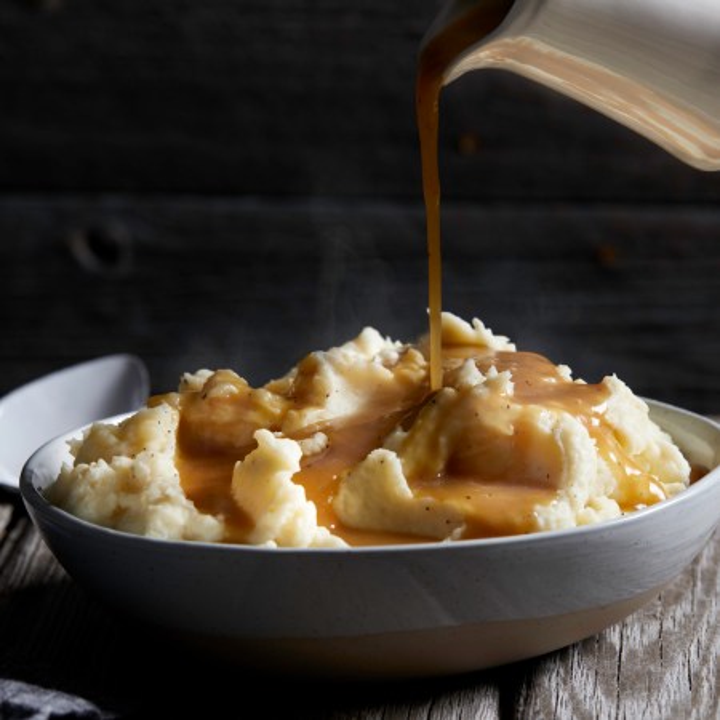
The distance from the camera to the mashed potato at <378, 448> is 0.630 meters.
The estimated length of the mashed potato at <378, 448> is 0.200 meters.
